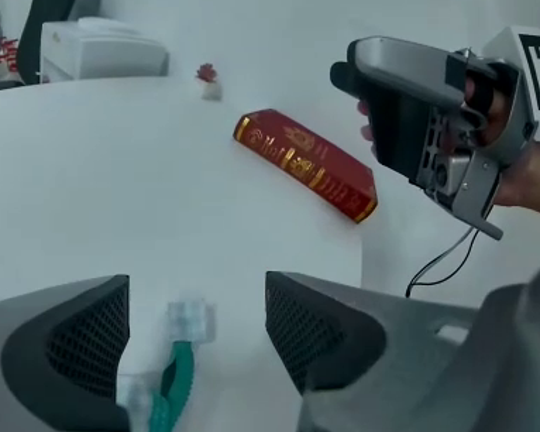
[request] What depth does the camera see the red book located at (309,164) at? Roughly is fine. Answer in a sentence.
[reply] The z-distance from the camera to the red book located at (309,164) is 0.36 m.
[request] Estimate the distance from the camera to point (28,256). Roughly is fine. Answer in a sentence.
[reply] The distance from the camera to point (28,256) is 0.10 m.
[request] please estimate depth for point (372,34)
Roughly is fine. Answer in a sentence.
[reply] The distance from the camera to point (372,34) is 0.35 m.
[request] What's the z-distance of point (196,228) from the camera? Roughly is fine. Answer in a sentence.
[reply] From the look of it, point (196,228) is 0.21 m from the camera.
